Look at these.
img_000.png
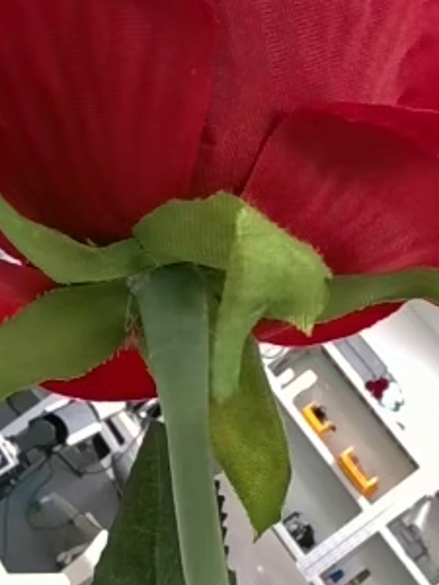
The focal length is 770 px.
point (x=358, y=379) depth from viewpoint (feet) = 19
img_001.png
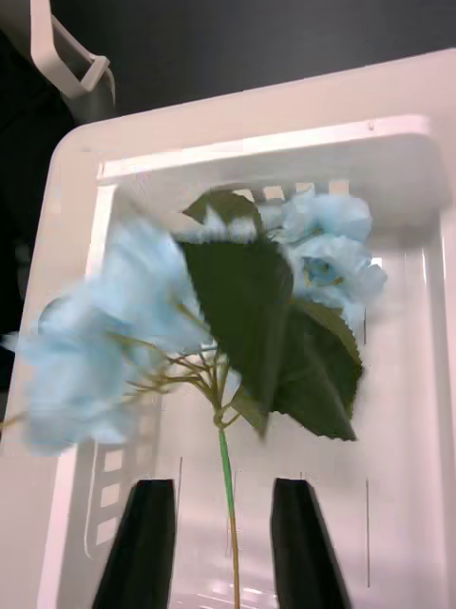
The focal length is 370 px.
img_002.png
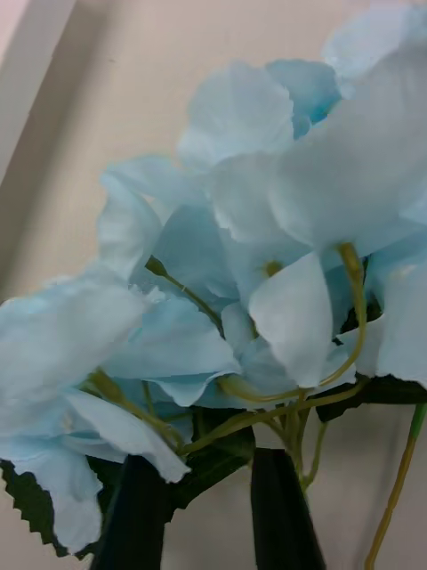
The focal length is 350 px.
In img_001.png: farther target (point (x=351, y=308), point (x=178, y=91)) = point (x=178, y=91)
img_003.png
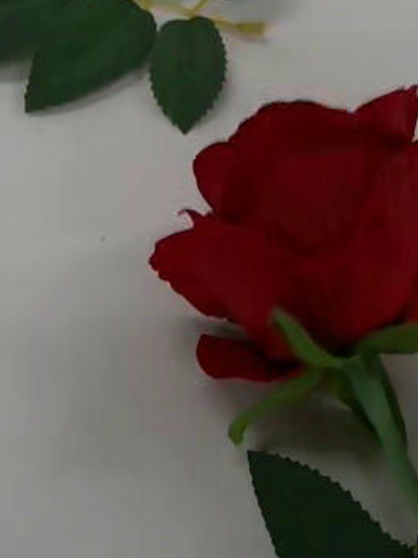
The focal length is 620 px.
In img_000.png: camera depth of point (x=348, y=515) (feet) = 18
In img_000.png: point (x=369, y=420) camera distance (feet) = 19
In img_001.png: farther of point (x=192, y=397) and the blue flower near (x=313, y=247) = point (x=192, y=397)
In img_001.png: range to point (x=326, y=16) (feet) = 4
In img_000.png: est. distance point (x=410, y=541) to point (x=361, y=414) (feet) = 3
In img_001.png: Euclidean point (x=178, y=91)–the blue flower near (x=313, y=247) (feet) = 5
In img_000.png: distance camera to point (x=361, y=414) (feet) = 19
